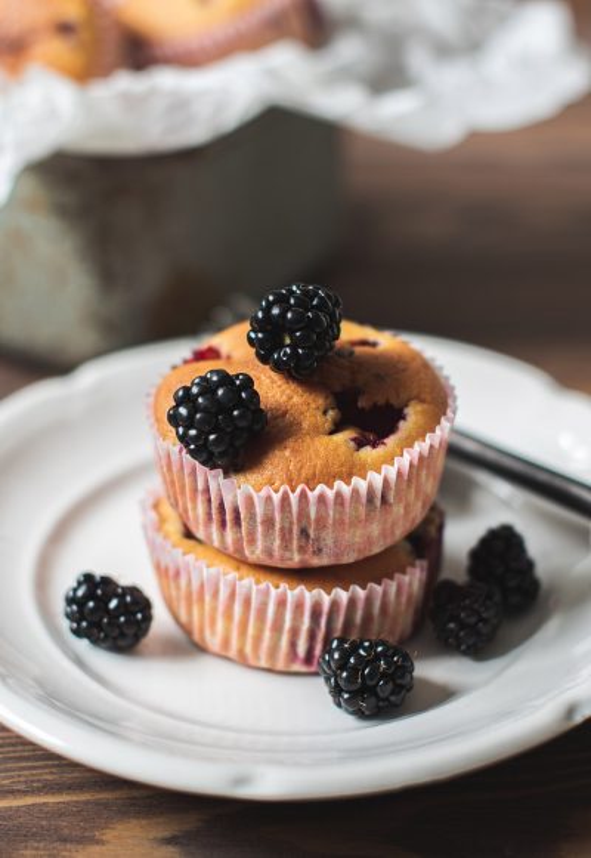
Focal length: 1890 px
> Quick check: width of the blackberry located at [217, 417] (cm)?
The blackberry located at [217, 417] has a width of 2.2 cm.
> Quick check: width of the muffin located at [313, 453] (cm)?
The muffin located at [313, 453] has a width of 6.9 cm.
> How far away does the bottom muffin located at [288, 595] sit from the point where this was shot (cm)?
The camera is separated from the bottom muffin located at [288, 595] by 44.7 cm.
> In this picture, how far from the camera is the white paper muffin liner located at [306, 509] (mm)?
The depth of the white paper muffin liner located at [306, 509] is 435 mm.
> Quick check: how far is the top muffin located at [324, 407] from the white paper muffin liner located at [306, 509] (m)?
From the top muffin located at [324, 407] to the white paper muffin liner located at [306, 509] it is 0.025 m.
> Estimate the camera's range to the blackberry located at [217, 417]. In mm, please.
The camera is separated from the blackberry located at [217, 417] by 422 mm.
